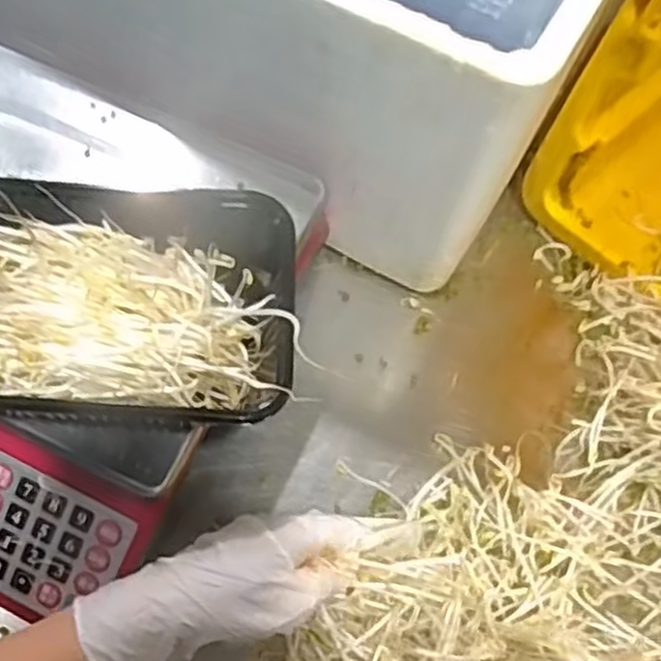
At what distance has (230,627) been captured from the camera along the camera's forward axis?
0.34 m

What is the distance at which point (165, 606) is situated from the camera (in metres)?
0.34

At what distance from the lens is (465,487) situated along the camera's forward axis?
0.51m

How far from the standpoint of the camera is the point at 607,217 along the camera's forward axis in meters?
0.61

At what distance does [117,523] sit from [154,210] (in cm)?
16.9

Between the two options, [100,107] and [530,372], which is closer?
[100,107]

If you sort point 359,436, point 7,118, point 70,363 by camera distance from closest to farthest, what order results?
point 70,363, point 7,118, point 359,436

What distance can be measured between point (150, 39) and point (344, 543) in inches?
13.54

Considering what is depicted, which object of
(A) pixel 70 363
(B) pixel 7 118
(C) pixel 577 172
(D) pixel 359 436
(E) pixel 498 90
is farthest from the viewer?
(C) pixel 577 172

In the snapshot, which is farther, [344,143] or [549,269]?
[549,269]

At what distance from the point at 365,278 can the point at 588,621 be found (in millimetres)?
275

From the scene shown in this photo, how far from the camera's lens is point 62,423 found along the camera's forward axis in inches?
15.44

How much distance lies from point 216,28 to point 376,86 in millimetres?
109

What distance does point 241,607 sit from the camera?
0.34 meters

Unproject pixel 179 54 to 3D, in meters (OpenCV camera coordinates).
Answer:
(-0.101, -0.171, 0.519)

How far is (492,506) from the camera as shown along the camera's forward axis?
1.644 ft

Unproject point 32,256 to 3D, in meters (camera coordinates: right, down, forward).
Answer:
(-0.149, -0.036, 0.377)

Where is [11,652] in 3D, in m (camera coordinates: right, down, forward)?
(-0.155, 0.156, 0.336)

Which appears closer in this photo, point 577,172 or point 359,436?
point 359,436

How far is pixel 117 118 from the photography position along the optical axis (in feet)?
1.61

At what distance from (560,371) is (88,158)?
34.3 centimetres

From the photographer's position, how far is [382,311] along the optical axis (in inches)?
22.78

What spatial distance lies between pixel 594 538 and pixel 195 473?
10.17 inches
